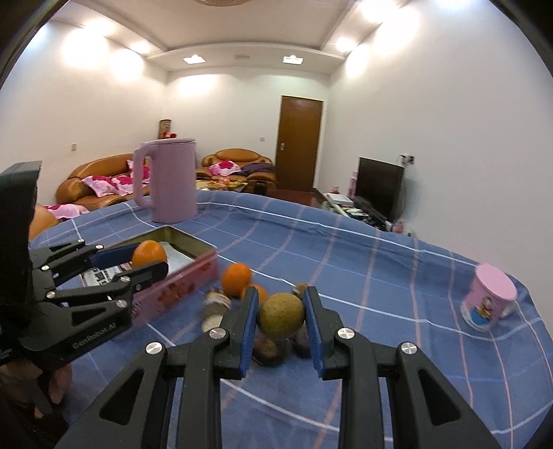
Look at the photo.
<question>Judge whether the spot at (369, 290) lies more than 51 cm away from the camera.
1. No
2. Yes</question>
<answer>1</answer>
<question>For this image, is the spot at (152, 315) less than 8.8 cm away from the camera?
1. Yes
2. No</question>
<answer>2</answer>
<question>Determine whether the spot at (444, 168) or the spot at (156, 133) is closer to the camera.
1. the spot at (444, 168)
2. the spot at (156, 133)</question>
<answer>1</answer>
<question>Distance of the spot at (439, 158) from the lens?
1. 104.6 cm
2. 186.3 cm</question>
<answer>1</answer>
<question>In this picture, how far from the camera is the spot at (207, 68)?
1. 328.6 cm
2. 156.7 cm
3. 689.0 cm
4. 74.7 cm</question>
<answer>1</answer>
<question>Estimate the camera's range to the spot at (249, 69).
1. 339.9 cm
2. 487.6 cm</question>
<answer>1</answer>
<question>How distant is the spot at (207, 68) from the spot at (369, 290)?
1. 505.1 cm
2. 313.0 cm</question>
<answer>1</answer>
